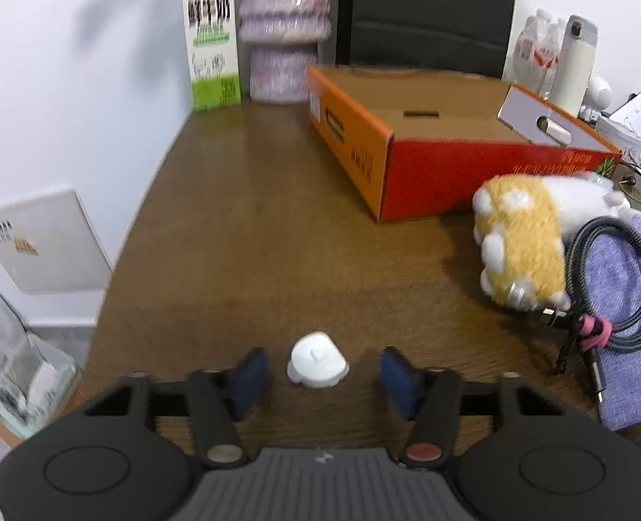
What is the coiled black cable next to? The coiled black cable is next to the yellow and white plush toy.
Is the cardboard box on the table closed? No, the box is open.
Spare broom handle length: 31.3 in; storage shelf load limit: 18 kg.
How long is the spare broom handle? 31.3 in
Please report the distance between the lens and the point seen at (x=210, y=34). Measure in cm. Roughly 37.8 cm
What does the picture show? A black gripper faces a small white object on a brown wooden table, with an open orange and red box, a plush toy, a cable and bottles further back.
